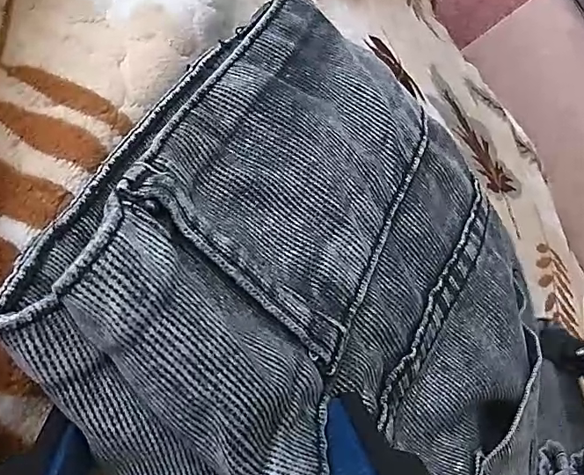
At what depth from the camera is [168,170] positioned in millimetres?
121

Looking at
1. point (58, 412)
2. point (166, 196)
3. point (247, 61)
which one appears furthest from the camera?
point (247, 61)

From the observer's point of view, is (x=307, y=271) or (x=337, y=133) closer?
(x=307, y=271)

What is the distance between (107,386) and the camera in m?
0.093

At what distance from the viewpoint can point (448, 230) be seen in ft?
0.569

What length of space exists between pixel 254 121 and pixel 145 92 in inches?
1.30

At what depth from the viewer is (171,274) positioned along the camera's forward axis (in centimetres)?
10.6

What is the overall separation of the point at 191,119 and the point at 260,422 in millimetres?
77

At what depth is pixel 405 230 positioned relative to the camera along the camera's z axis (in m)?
0.159

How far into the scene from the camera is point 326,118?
0.506ft

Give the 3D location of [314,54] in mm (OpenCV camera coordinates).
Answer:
(8, -57, 163)

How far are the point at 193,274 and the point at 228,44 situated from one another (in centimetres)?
7.8

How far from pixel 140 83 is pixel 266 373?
89mm

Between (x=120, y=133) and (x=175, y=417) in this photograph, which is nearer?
(x=175, y=417)

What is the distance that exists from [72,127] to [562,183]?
0.709m

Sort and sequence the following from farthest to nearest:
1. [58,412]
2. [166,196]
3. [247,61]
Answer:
[247,61], [166,196], [58,412]

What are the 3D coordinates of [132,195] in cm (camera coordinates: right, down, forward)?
(-3.4, -0.9, 11.1)

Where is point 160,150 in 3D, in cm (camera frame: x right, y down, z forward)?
(-3.1, -2.1, 12.4)

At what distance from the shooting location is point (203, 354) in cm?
10.2

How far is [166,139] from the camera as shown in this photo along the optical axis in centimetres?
12.7

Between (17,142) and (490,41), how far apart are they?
2.175ft

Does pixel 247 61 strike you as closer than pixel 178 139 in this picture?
No

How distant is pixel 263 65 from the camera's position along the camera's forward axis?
15.2 cm
